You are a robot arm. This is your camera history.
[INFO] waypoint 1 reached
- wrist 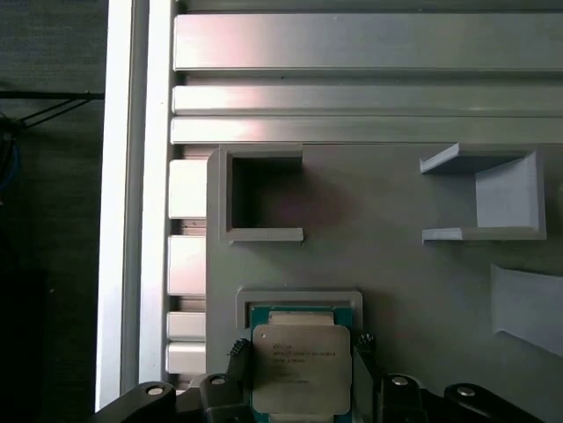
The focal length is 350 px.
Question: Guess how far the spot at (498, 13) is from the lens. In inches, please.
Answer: 7.2

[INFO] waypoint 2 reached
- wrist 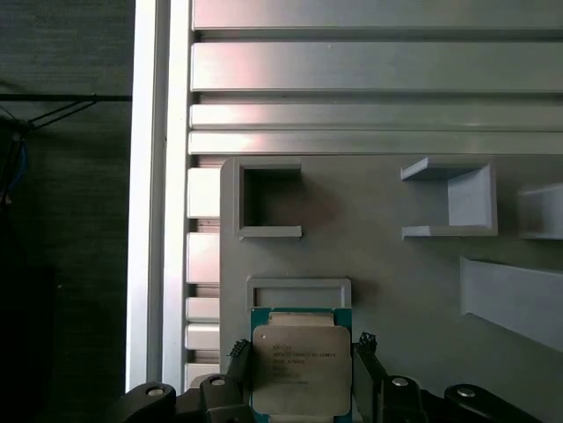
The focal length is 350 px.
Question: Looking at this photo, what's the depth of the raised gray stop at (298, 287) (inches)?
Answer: 7.6

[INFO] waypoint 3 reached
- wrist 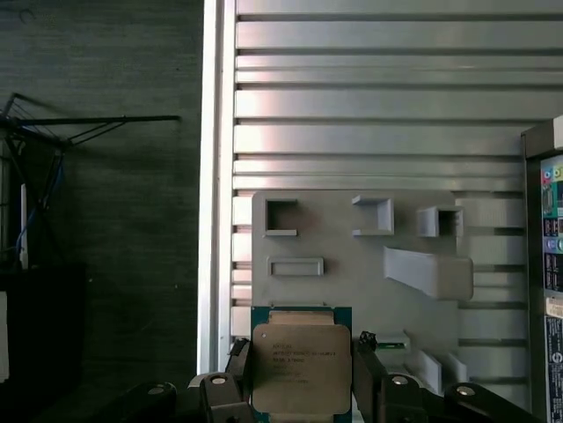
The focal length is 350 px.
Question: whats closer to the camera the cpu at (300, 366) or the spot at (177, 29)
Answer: cpu at (300, 366)

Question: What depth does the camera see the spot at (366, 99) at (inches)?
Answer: 15.1

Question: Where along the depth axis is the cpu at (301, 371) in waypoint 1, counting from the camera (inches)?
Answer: 5.9

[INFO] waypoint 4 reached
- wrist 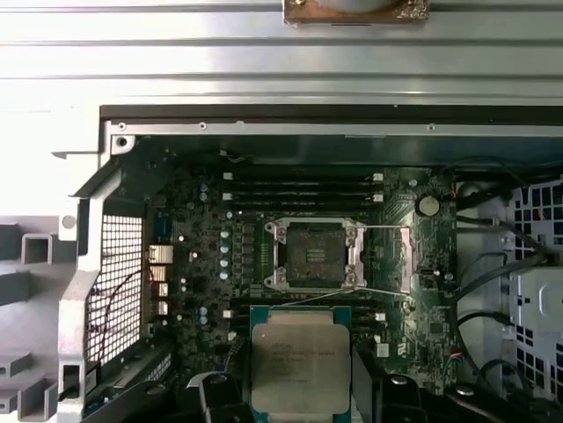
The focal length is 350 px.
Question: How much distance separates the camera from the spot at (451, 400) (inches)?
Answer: 4.1

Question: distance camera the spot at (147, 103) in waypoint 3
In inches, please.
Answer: 49.9

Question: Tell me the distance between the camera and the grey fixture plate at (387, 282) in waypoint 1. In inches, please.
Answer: 6.8

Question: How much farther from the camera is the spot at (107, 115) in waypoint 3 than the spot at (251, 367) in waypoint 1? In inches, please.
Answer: 44.3

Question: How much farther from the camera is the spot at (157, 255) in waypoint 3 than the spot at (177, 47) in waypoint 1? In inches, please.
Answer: 41.1

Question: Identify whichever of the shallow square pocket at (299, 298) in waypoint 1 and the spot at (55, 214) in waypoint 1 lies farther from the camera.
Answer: spot at (55, 214) in waypoint 1

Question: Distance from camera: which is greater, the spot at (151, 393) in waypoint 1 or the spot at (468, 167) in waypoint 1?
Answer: spot at (468, 167) in waypoint 1

